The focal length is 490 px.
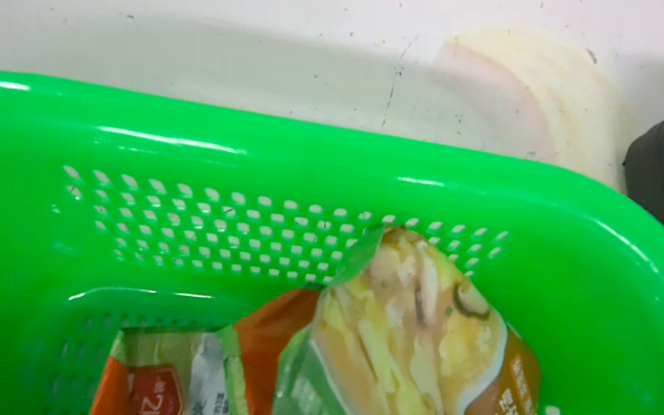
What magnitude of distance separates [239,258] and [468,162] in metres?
0.086

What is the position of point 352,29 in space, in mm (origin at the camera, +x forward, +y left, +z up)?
(253, -12, 85)

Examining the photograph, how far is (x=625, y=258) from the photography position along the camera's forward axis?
5.60 inches

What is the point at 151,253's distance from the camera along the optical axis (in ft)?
0.604

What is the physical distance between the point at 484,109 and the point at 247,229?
14.8 centimetres

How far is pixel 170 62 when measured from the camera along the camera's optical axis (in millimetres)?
239

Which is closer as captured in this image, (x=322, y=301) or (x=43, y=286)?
(x=322, y=301)

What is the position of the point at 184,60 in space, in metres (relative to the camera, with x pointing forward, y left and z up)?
(0.239, 0.068, 0.064)

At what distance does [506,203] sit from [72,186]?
127mm

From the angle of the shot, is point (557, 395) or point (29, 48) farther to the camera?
point (29, 48)

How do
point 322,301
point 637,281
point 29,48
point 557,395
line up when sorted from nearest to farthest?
point 322,301 → point 637,281 → point 557,395 → point 29,48

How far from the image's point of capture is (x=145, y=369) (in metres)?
0.133

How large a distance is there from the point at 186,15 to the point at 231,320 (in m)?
0.137

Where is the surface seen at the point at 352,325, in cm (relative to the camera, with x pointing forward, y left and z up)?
(11.9, -0.6, -2.7)

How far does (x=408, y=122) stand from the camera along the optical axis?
244mm

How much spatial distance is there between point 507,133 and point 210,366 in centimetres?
18.0

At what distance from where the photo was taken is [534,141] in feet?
0.818

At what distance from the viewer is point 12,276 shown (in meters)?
0.182

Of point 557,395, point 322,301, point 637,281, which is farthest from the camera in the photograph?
point 557,395

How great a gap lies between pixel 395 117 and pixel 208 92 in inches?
3.53

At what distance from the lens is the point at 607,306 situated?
0.154m

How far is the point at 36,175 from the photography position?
0.484 feet

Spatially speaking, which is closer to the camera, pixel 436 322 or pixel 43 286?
pixel 436 322
